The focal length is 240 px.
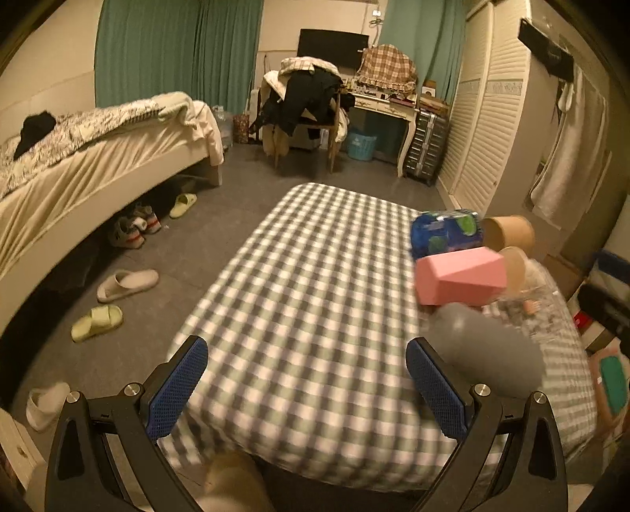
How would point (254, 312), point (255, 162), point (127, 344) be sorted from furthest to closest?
point (255, 162) > point (127, 344) > point (254, 312)

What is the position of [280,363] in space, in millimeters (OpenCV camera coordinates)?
(-18, 68, 167)

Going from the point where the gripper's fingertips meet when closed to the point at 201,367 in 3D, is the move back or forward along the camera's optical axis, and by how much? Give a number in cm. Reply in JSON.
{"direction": "back", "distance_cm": 3.2}

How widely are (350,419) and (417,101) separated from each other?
99.46 inches

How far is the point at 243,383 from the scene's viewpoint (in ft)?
0.491

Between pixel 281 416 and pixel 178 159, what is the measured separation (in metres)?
1.278

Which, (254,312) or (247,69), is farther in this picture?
(247,69)

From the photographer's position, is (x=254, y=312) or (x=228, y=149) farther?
(x=228, y=149)

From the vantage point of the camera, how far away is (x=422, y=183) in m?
2.013

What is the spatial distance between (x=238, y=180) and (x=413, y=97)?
183.4cm

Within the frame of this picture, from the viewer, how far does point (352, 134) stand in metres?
2.117

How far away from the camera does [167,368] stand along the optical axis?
0.076 meters

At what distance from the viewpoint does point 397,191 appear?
1783 mm

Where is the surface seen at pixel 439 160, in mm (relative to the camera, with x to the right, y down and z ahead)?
(1313, -1078, 1955)

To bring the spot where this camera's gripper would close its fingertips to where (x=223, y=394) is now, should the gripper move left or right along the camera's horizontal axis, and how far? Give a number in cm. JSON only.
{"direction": "left", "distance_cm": 5.6}

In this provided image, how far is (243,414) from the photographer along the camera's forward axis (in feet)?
0.438

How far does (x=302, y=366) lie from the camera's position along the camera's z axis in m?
0.167

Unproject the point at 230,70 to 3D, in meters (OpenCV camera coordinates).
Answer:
(-0.952, -2.511, 2.168)

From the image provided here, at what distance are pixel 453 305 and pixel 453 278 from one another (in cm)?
5.2

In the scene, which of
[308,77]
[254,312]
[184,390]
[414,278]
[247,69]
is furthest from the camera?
[247,69]

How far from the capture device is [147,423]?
51 mm

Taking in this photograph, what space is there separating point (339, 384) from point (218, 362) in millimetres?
88

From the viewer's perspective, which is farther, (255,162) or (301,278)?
(255,162)

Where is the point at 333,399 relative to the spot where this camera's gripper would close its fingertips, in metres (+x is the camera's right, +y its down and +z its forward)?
(0.019, 0.054, 0.019)

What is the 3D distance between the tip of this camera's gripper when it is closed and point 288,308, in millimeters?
75

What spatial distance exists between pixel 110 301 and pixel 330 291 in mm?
941

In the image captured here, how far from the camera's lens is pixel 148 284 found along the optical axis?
2.607ft
